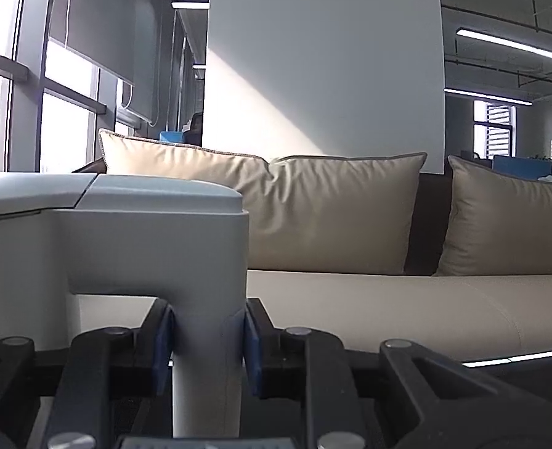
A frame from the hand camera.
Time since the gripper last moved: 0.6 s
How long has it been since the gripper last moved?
It has been 0.6 seconds since the gripper last moved.

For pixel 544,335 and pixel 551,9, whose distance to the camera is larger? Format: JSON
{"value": "pixel 551,9"}

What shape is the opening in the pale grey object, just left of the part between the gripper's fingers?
It is roughly rectangular, with a rounded upper corner.

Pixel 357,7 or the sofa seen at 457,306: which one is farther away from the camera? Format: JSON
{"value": "pixel 357,7"}

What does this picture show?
A black gripper is closed around part of a pale grey plastic object, with a beige sofa and cushions behind it in a room with windows.

